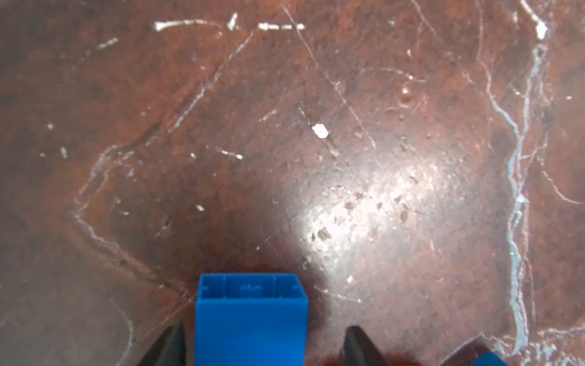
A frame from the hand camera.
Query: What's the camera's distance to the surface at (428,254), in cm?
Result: 11.8 centimeters
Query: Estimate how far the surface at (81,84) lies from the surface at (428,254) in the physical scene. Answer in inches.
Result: 4.8 inches
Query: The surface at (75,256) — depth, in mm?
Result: 91 millimeters
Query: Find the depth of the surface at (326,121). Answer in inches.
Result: 4.0 inches
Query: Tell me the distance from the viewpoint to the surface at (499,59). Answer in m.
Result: 0.110 meters
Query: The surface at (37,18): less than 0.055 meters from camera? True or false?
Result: false
